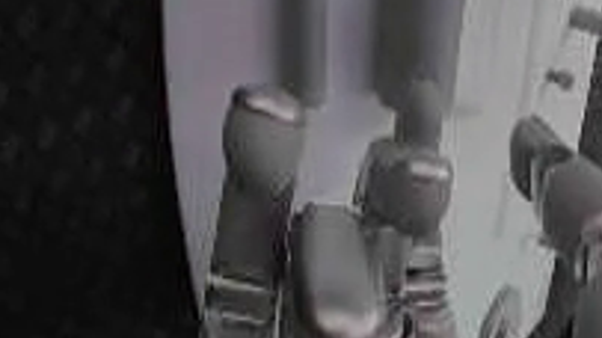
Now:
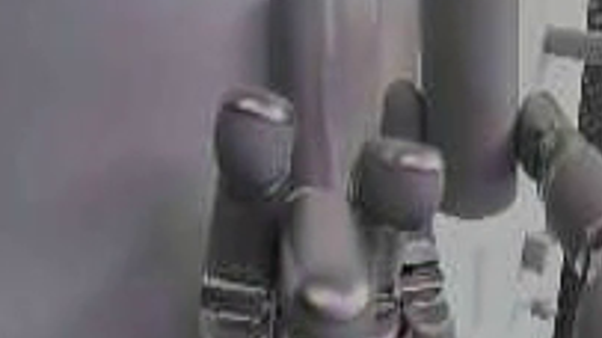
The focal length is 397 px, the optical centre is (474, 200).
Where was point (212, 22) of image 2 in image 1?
out of view
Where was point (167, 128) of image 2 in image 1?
[328, 9]
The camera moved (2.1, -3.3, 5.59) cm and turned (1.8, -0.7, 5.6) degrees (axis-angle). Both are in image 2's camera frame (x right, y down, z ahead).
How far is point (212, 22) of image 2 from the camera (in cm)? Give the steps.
In image 1: out of view, so can't triangulate
Depth by eye ≈ 8.8 cm
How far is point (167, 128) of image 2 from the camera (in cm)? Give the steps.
In image 1: (328, 9)
Lens distortion: too large to triangulate
Depth by eye ≈ 8.4 cm
